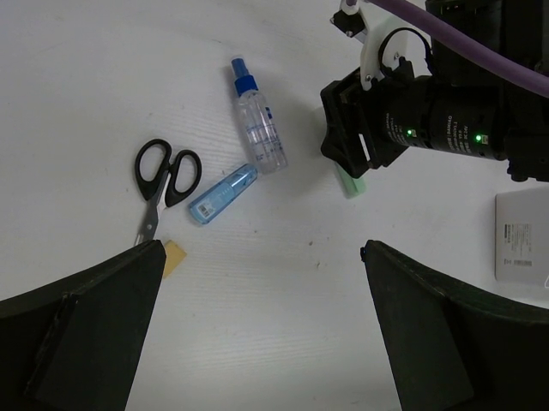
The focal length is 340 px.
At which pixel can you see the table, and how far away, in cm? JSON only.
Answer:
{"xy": [262, 325], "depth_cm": 36.5}

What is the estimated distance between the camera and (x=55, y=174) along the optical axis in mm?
297

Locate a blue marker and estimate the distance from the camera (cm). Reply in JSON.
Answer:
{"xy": [221, 195], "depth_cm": 34.4}

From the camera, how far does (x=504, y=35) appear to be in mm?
195

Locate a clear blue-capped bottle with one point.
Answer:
(257, 128)

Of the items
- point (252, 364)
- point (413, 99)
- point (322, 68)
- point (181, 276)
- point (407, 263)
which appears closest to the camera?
point (407, 263)

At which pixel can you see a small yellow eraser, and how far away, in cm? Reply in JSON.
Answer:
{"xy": [174, 256], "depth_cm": 32.4}

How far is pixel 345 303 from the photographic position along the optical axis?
1.341 ft

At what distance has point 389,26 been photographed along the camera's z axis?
0.259m

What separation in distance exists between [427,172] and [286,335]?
0.302 metres

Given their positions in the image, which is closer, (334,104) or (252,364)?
(334,104)

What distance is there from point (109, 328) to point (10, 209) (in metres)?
0.254

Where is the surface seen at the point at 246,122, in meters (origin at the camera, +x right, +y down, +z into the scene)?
(-0.033, -0.095, 0.360)

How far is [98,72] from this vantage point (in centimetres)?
31.7

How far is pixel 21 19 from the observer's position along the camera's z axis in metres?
0.295

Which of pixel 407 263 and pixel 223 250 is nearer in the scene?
pixel 407 263

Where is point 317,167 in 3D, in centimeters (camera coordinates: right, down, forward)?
(4.9, -5.2, 40.7)

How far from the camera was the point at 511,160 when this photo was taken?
0.698ft

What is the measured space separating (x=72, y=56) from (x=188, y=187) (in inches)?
6.29

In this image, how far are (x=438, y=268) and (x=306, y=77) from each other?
0.320 metres

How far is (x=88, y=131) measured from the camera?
310 mm
